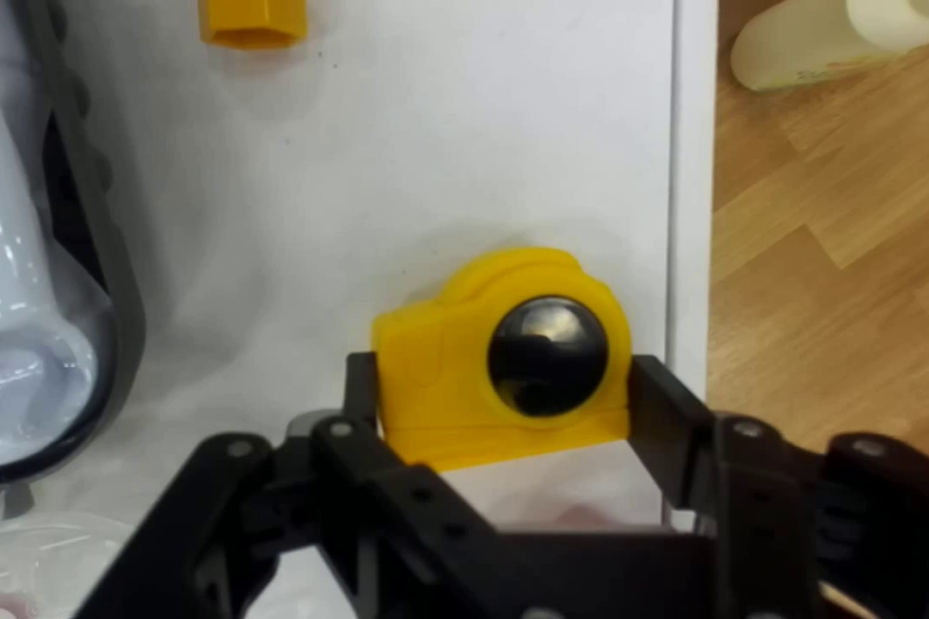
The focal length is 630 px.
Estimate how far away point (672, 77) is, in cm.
17.0
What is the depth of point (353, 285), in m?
0.184
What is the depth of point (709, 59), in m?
0.167
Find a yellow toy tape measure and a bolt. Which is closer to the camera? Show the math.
Yellow toy tape measure: pixel (505, 353), depth ≈ 15.1 cm
Bolt: pixel (237, 448), depth ≈ 11.2 cm
Depths: 11.2 < 15.1
Answer: bolt
